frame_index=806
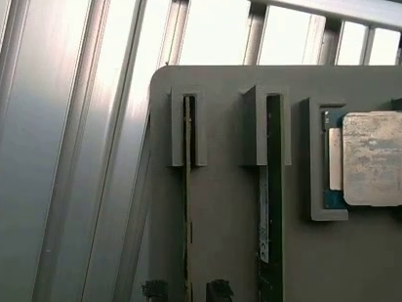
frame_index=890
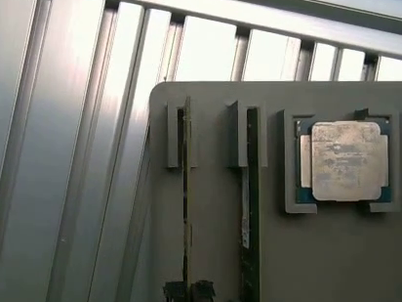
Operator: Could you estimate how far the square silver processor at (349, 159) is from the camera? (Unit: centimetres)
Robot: 21.8
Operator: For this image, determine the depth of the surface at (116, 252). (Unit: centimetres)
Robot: 21.9
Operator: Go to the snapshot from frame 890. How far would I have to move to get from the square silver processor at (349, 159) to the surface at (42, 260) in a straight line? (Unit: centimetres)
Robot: 18.1
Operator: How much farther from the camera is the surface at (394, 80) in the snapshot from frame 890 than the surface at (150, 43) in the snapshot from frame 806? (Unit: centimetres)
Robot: 4.6
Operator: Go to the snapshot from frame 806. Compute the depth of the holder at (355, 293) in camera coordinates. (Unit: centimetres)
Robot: 19.4
